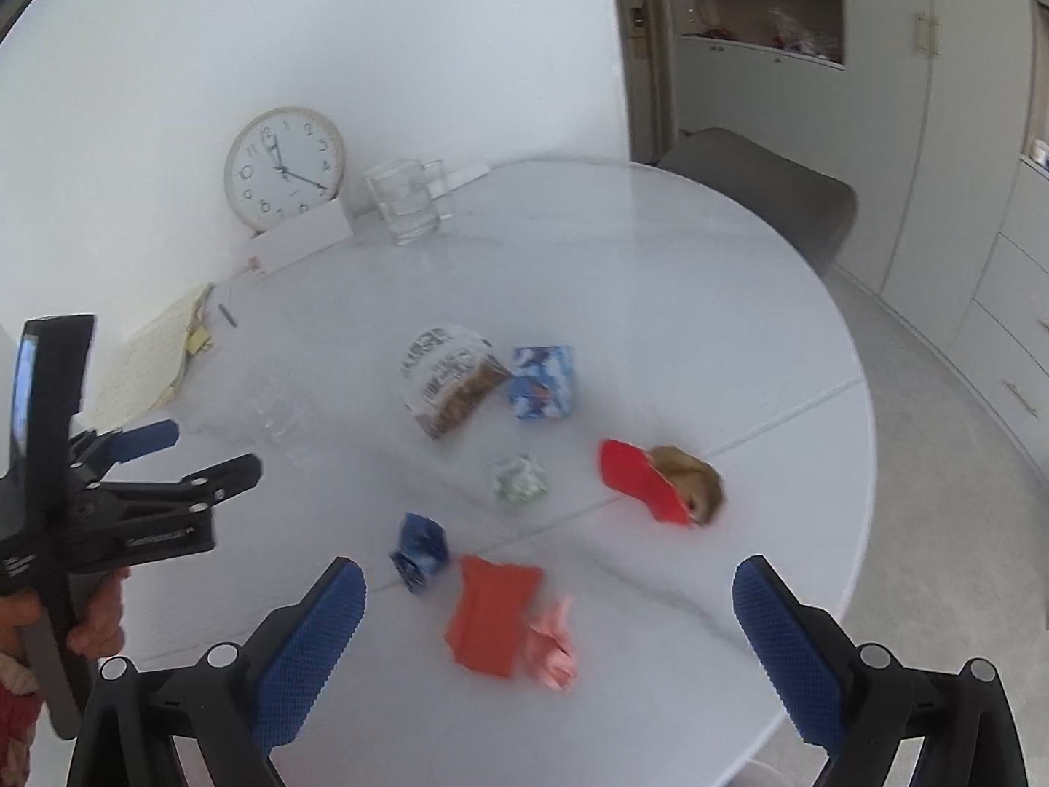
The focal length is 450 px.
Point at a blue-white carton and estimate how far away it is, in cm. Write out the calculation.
Pixel: (544, 383)
Edges: (509, 383), (575, 381)
Size in pixels = √((575 − 509)² + (383 − 381)²) = 66 px
Actual size ≈ 5.2 cm
Depth = focal length × actual size / size in pixels = 450 × 5.2 / 66 = 35.5 cm
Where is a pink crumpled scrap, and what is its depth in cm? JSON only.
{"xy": [553, 649], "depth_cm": 24.7}
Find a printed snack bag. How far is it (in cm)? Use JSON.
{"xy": [448, 379], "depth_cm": 38.2}
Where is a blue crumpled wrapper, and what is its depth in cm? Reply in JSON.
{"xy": [418, 543], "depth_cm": 29.6}
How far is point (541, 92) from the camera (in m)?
0.74
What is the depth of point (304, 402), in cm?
44.8
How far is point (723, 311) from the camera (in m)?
0.44
